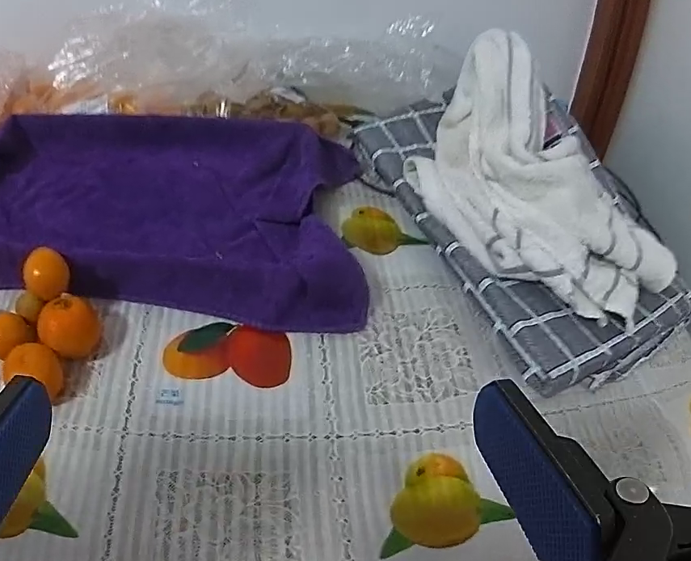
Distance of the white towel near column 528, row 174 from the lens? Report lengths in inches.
14.0
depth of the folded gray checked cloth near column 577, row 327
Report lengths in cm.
34.0
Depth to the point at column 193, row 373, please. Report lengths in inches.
11.8
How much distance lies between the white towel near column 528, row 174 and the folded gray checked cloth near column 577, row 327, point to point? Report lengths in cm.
11.9
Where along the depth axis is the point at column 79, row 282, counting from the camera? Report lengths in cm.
31.7
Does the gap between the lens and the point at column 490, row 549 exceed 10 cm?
Yes.
